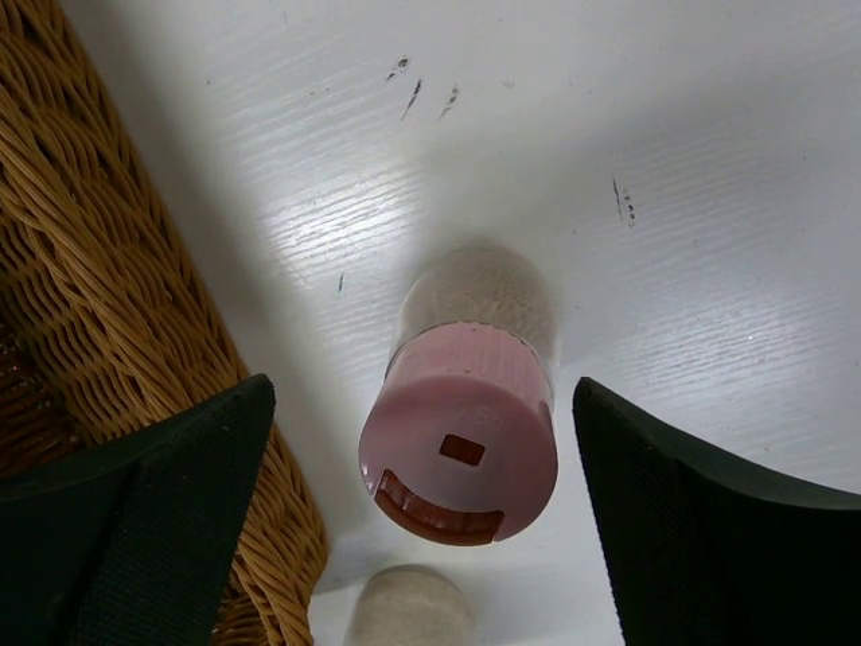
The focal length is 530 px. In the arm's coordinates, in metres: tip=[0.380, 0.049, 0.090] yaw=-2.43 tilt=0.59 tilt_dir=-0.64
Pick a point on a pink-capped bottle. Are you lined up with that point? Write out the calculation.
Pink-capped bottle: at (471, 458)
Going straight down, the gripper lands at: (421, 386)
Gap right in the image ~ 0.017 m
Gap up in the image ~ -0.003 m
Image right, in the arm's axes = (cos(yaw), sin(yaw)) = (cos(-2.43), sin(-2.43)) = (-0.757, -0.653)
Image up, in the arm's axes = (-sin(yaw), cos(yaw)) = (0.653, -0.757)
Move = gap right * image right + gap up * image up = 0.017 * (-0.757, -0.653) + (-0.003) * (0.653, -0.757) = (-0.015, -0.009) m
New position = tip + move = (0.380, 0.049) + (-0.015, -0.009) = (0.365, 0.040) m
Distance to move = sqrt((-0.015)**2 + (-0.009)**2) = 0.017 m
Lined up (within 0.02 m)? 0.017 < 0.02, so yes
